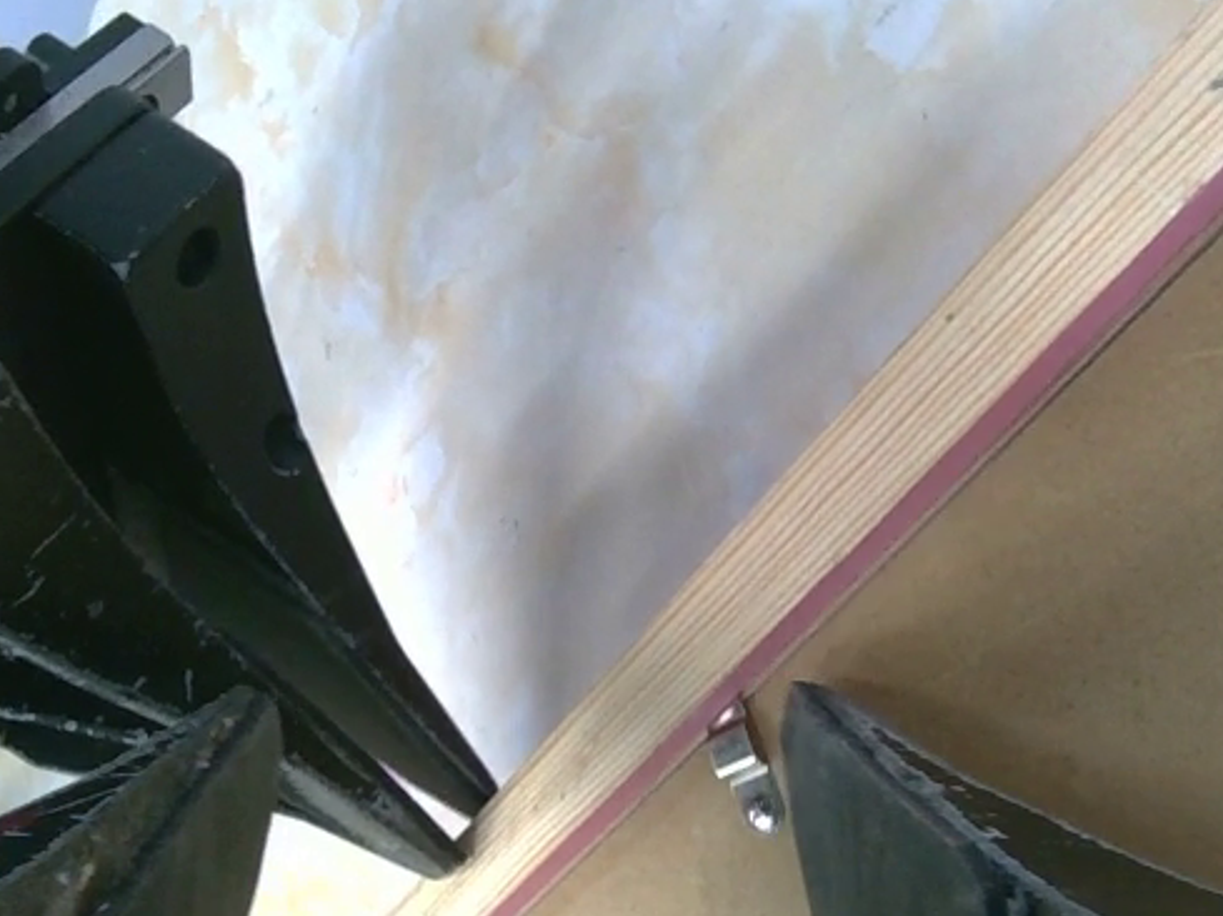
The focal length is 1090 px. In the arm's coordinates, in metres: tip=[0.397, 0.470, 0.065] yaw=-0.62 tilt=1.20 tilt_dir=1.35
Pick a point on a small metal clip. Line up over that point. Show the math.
Small metal clip: pixel (731, 744)
Going straight down, the gripper lands at: (629, 710)
Offset right in the image ~ 0.013 m
Offset up in the image ~ -0.005 m
Image right, in the arm's axes = (cos(yaw), sin(yaw)) = (cos(-0.62), sin(-0.62)) = (0.814, -0.581)
Image up, in the arm's axes = (-sin(yaw), cos(yaw)) = (0.581, 0.814)
Move = offset right * image right + offset up * image up = 0.013 * (0.814, -0.581) + (-0.005) * (0.581, 0.814) = (0.008, -0.012) m
Target = tip + move = (0.397, 0.470) + (0.008, -0.012) = (0.405, 0.458) m
Distance to move = sqrt(0.008**2 + (-0.012)**2) = 0.014 m
Lined up before the move (within 0.02 m)? 0.014 < 0.02, so yes
